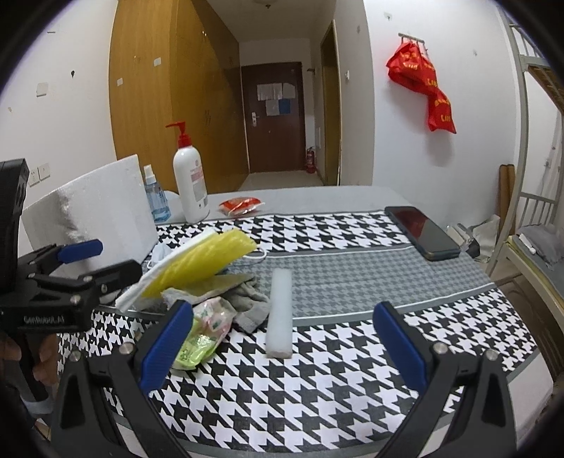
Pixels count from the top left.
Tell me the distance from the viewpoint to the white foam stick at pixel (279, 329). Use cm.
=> 17.4
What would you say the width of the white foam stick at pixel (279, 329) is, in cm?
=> 2.0
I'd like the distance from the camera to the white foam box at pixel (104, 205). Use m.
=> 0.207
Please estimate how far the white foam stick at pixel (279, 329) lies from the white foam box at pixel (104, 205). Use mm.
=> 260
